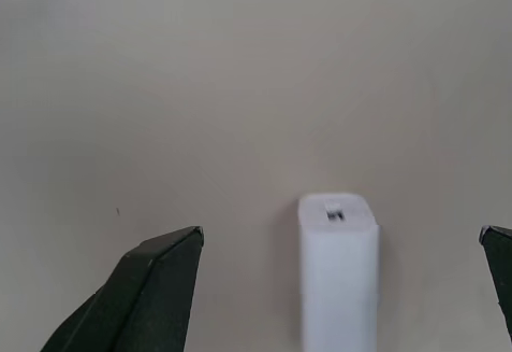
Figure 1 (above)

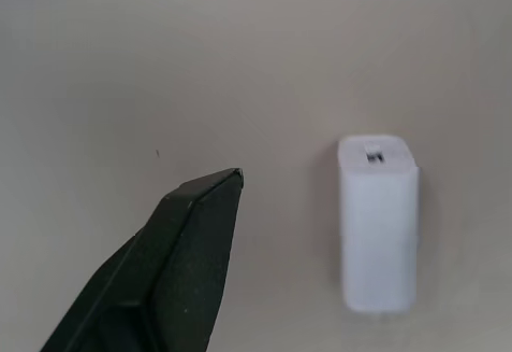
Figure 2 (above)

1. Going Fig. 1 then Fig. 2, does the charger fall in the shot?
no
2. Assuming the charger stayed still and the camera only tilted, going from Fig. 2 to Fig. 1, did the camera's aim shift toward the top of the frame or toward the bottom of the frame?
toward the top of the frame
